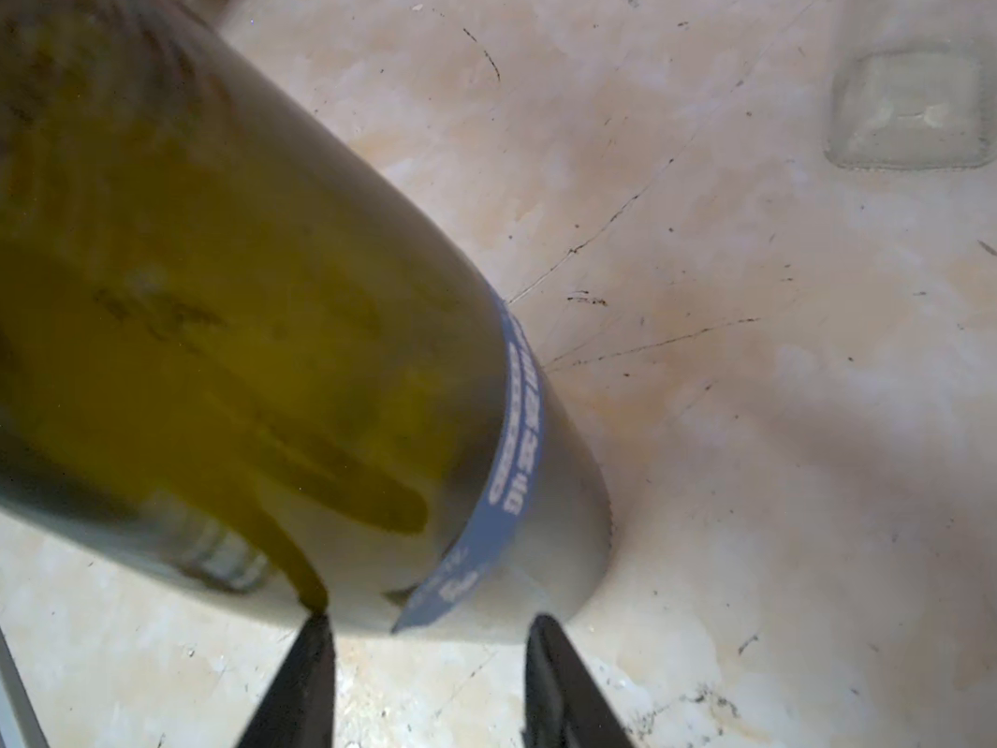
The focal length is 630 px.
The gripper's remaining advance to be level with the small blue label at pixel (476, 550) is 1.8cm.
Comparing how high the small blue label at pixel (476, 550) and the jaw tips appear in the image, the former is higher.
